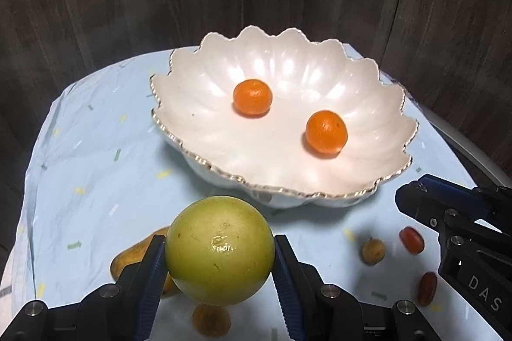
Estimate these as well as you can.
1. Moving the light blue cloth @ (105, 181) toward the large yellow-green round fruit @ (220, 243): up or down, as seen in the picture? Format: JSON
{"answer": "down"}
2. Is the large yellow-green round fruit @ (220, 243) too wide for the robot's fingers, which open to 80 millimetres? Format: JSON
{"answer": false}
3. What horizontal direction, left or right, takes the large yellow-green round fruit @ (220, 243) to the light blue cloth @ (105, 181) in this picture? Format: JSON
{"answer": "left"}
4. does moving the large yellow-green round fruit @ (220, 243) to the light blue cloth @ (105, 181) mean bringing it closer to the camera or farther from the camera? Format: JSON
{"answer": "farther"}
